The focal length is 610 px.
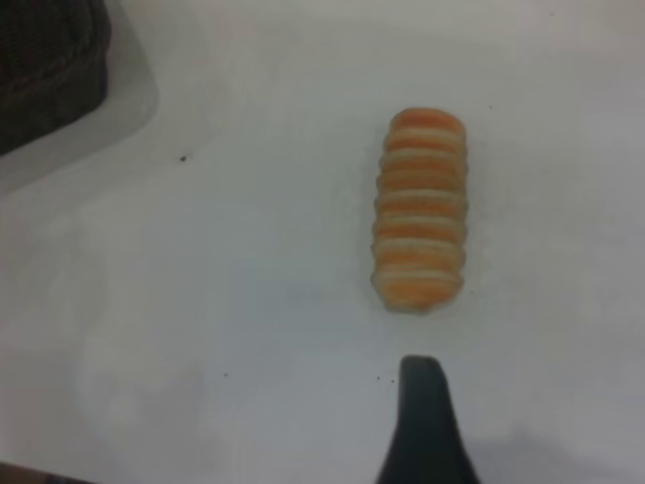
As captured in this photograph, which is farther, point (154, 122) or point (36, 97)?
point (154, 122)

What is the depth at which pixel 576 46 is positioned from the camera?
479 mm

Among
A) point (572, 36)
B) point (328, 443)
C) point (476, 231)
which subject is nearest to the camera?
point (328, 443)

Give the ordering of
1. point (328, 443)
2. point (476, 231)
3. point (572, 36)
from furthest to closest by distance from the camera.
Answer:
1. point (572, 36)
2. point (476, 231)
3. point (328, 443)

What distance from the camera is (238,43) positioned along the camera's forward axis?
50.9cm

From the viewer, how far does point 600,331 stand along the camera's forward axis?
411mm

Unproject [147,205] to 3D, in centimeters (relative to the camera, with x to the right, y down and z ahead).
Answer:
(-13.0, -3.2, 47.1)

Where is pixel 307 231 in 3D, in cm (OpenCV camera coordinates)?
(-0.7, -1.2, 45.2)

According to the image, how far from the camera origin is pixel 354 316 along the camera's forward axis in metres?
0.429

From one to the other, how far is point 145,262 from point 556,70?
34.5cm

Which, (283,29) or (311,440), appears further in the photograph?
(283,29)

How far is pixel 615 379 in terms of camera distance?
1.316 ft

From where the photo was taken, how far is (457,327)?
1.380 ft

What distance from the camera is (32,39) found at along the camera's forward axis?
465 mm

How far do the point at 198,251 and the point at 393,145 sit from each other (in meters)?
0.162

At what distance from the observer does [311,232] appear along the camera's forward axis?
452 mm

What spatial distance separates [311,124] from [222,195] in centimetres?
8.9

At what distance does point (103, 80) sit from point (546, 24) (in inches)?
13.82

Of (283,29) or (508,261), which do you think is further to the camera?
(283,29)

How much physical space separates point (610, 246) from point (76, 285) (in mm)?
383

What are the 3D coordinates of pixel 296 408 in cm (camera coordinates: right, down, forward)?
(-1.4, 10.9, 41.3)

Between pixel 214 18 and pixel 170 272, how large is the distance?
0.730 ft

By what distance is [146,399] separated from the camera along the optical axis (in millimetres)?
425
